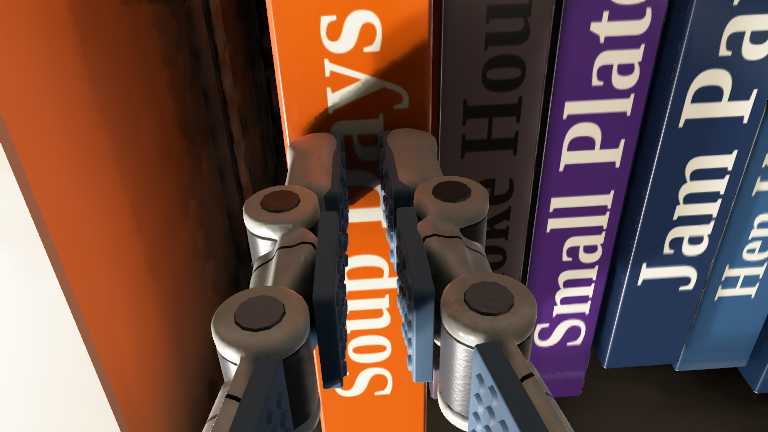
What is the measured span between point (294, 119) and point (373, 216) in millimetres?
34

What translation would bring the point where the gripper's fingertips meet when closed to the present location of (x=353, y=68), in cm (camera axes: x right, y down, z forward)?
(-0.3, -3.2, 0.0)

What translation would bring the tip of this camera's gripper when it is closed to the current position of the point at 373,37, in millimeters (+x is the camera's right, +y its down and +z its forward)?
(2, -38, -4)

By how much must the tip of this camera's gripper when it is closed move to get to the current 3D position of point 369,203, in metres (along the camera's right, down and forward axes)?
(0.000, -0.002, 0.020)

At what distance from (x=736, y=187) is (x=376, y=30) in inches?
6.09

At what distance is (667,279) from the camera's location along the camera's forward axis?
241 mm

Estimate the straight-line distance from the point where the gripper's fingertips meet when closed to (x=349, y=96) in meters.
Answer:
0.027

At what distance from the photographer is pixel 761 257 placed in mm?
246

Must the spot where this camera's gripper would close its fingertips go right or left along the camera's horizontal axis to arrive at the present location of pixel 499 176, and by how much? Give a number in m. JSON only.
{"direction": "right", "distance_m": 0.043}

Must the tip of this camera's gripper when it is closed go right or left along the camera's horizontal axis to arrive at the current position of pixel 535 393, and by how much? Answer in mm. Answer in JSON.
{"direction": "right", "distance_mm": 24}

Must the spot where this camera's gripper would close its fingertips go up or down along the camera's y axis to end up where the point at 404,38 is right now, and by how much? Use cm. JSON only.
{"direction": "up", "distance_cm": 3.8}

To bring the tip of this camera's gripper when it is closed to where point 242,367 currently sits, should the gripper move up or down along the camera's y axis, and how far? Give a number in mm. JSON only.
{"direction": "down", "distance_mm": 23}

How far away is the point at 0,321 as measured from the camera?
0.651 feet

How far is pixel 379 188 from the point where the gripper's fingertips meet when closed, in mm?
19

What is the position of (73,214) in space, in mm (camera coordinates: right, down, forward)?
(-101, 0, 200)

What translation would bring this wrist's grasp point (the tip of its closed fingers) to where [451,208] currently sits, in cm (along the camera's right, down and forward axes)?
(1.7, 0.0, -2.2)

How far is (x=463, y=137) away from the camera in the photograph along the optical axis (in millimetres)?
201

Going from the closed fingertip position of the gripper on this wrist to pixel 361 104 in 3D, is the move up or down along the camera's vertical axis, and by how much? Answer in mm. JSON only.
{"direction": "up", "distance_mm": 25}

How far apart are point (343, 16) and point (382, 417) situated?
5.28 inches

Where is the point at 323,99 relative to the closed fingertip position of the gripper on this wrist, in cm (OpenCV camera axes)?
(-1.0, -2.6, 0.4)
